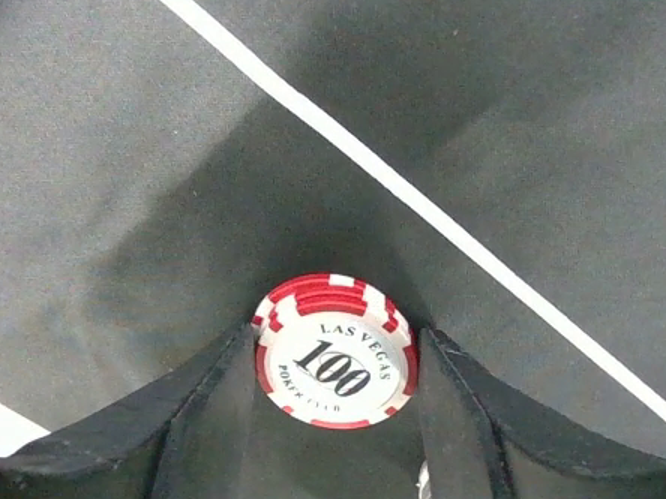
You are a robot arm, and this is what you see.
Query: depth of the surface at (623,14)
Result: Around 4.3 inches
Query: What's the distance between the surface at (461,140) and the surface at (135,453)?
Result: Around 3.4 inches
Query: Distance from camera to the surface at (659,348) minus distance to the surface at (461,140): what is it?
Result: Around 0.8 inches
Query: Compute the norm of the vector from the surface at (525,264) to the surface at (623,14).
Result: Around 2.2 inches
